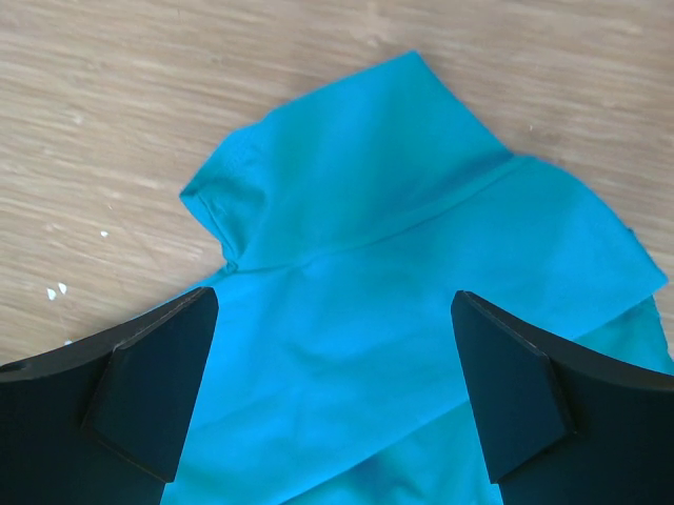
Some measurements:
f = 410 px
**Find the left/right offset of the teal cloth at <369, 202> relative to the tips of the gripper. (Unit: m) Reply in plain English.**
To line the gripper up with the teal cloth at <369, 202>, it needs to move 0.019 meters to the right.

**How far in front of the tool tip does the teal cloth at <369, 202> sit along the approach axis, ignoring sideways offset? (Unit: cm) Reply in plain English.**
The forward distance from the fingertips along the tool axis to the teal cloth at <369, 202> is 8.1 centimeters.

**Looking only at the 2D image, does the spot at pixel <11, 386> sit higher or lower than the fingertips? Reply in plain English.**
In the 2D image, the spot at pixel <11, 386> appears lower than the fingertips.

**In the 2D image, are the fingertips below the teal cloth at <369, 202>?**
Yes.

